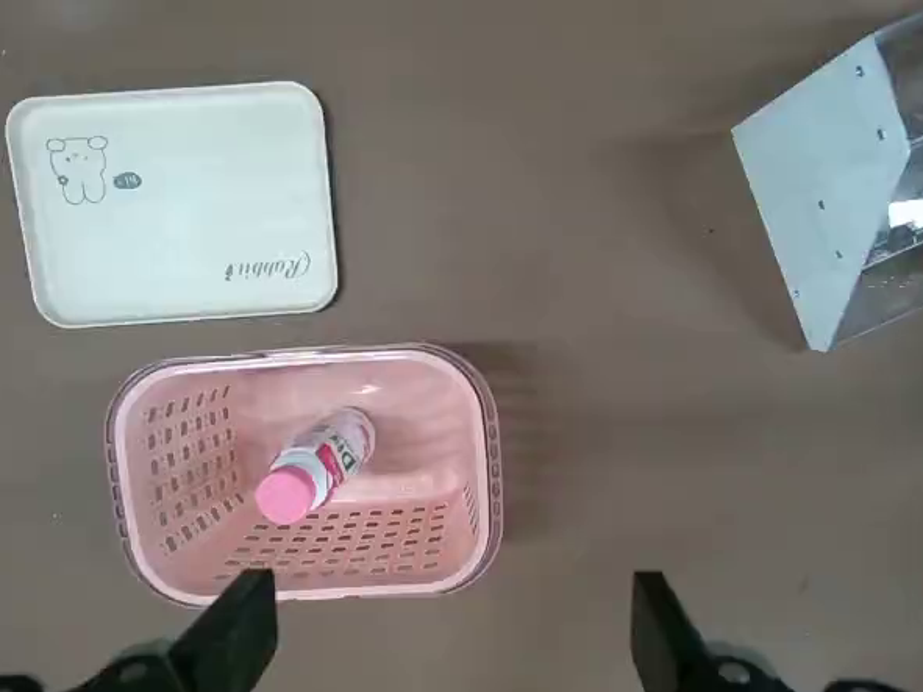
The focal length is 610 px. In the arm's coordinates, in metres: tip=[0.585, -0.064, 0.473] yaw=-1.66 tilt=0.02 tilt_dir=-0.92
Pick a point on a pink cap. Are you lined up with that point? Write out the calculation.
Pink cap: pixel (285, 495)
Where the gripper would land: (479, 406)
Gap right in the image ≈ -0.139 m
Gap up in the image ≈ -0.061 m
Image right, in the arm's axes = (cos(yaw), sin(yaw)) = (cos(-1.66), sin(-1.66)) = (-0.089, -0.996)
Image up, in the arm's axes = (-sin(yaw), cos(yaw)) = (0.996, -0.089)
Move = gap right × image right + gap up × image up = -0.139 × (-0.089, -0.996) + (-0.061) × (0.996, -0.089) = (-0.048, 0.144) m
Target = tip + move = (0.585, -0.064) + (-0.048, 0.144) = (0.537, 0.080) m
Length of the move = √((-0.048)² + 0.144²) = 0.152 m
Lined up (within 0.02 m)? 0.152 ≥ 0.02, so no
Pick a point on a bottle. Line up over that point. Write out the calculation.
Bottle: pixel (328, 453)
Where the gripper would land: (479, 406)
Gap right in the image ≈ -0.122 m
Gap up in the image ≈ -0.043 m
Image right, in the arm's axes = (cos(yaw), sin(yaw)) = (cos(-1.66), sin(-1.66)) = (-0.089, -0.996)
Image up, in the arm's axes = (-sin(yaw), cos(yaw)) = (0.996, -0.089)
Move = gap right × image right + gap up × image up = -0.122 × (-0.089, -0.996) + (-0.043) × (0.996, -0.089) = (-0.032, 0.125) m
Target = tip + move = (0.585, -0.064) + (-0.032, 0.125) = (0.553, 0.061) m
Length of the move = √((-0.032)² + 0.125²) = 0.129 m
Lined up before the move (within 0.02 m)? 0.129 ≥ 0.02, so no
